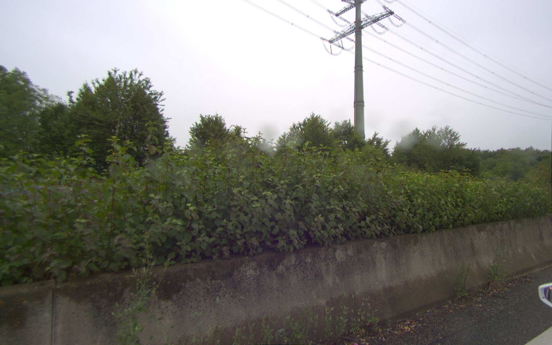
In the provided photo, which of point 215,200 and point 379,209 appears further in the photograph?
point 379,209

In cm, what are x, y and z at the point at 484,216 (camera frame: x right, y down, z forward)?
(320, 62, 440)

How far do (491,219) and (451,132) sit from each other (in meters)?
43.7

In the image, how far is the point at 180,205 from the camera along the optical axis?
2763mm

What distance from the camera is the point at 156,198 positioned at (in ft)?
8.38

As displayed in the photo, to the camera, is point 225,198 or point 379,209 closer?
point 225,198

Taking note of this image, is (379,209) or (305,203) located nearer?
(305,203)

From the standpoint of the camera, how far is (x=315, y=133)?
30374 millimetres

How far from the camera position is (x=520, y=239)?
493 centimetres

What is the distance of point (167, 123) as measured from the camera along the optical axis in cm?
2980

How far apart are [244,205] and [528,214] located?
18.1ft

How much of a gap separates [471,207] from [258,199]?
3448 millimetres

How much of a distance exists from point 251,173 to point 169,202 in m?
0.89

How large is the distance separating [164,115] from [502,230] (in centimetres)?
2975

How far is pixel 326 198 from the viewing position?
296 centimetres

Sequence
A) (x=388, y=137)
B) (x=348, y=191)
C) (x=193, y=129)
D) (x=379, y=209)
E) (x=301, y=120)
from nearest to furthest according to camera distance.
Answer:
(x=379, y=209), (x=348, y=191), (x=193, y=129), (x=301, y=120), (x=388, y=137)

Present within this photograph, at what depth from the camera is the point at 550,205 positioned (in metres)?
6.21

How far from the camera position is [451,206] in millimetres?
4016

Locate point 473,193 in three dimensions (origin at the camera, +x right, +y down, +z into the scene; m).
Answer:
(2.94, 0.27, 4.26)

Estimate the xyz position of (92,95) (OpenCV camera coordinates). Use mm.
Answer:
(-16122, -6556, 24573)

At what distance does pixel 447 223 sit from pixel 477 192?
1.32 meters

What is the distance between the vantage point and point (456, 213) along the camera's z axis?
3953 millimetres

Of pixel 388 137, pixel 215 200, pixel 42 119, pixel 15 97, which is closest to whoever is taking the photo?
pixel 215 200
